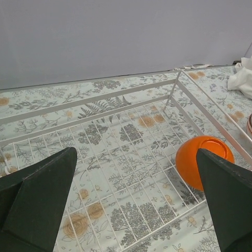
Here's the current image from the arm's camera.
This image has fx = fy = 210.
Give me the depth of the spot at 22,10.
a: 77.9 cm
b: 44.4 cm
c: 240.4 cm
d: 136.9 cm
b
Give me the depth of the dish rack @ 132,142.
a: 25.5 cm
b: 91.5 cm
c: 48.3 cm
c
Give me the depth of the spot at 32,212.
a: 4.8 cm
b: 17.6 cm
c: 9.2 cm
c
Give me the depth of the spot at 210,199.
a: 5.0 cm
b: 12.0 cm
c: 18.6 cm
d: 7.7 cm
b
